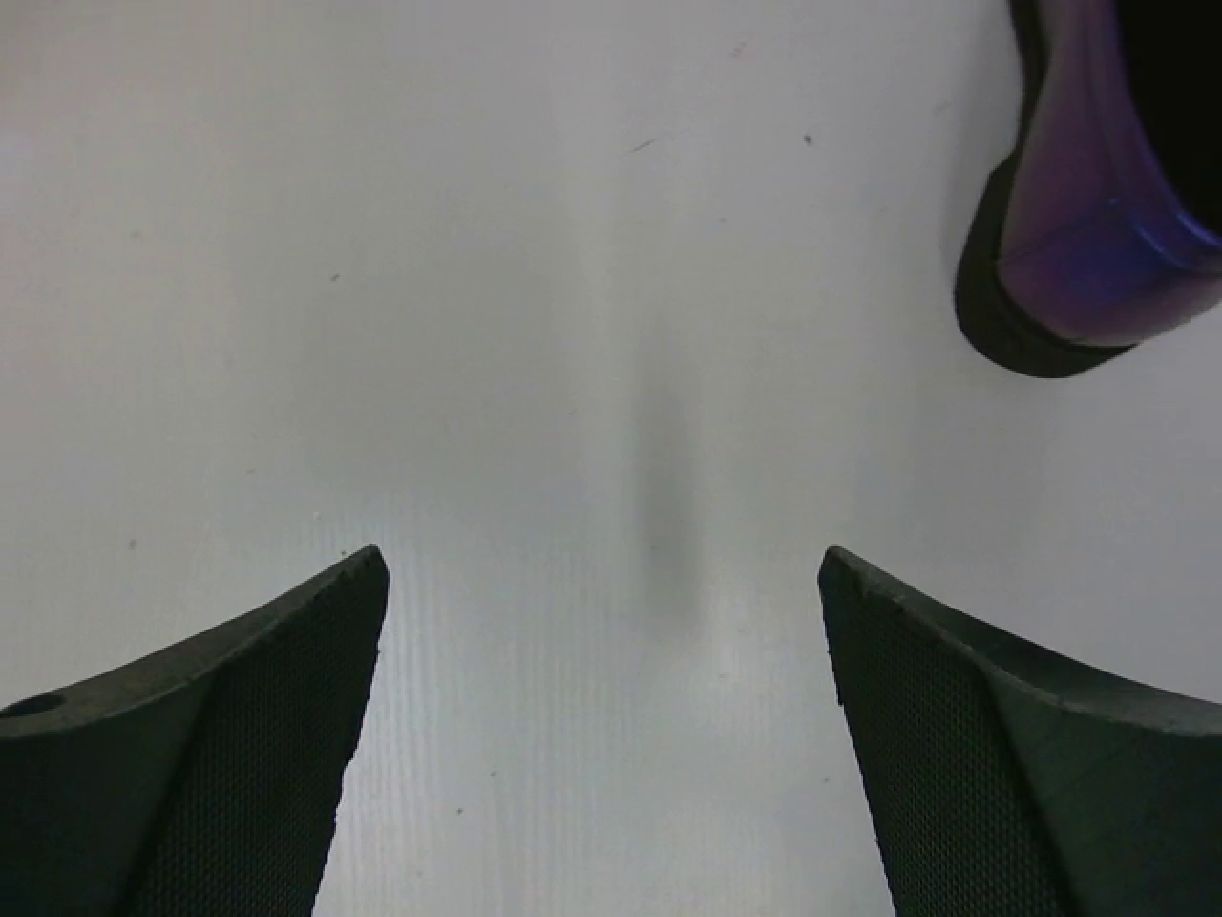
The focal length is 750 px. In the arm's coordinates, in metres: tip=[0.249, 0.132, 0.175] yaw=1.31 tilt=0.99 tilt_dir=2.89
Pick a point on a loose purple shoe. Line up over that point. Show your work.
Loose purple shoe: at (1098, 230)
Where the gripper would land: (609, 558)
Error right in the picture ≈ 0.163 m
Error up in the picture ≈ 0.107 m
Picture right, in the arm's axes = (cos(yaw), sin(yaw)) = (cos(1.31), sin(1.31)) = (0.258, 0.966)
Picture up, in the arm's axes = (-sin(yaw), cos(yaw)) = (-0.966, 0.258)
Move = error right · picture right + error up · picture up = 0.163 · (0.258, 0.966) + 0.107 · (-0.966, 0.258) = (-0.061, 0.185) m
New position = tip + move = (0.249, 0.132) + (-0.061, 0.185) = (0.188, 0.317) m
Distance to move = √((-0.061)² + 0.185²) = 0.195 m
Lined up to begin with (within 0.02 m)? 0.195 ≥ 0.02, so no
